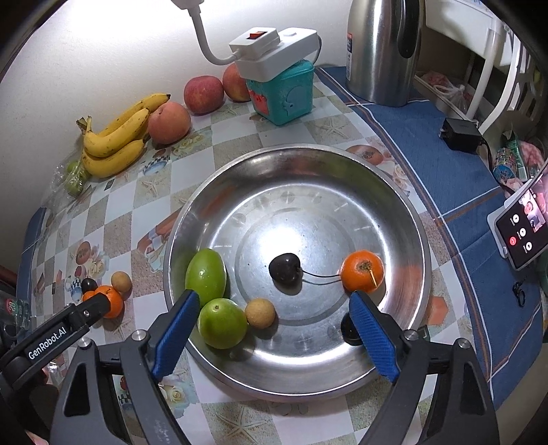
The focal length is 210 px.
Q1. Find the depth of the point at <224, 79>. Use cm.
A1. 28.0

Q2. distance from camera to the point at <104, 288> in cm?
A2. 17.8

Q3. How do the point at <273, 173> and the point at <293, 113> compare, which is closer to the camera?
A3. point at <273, 173>

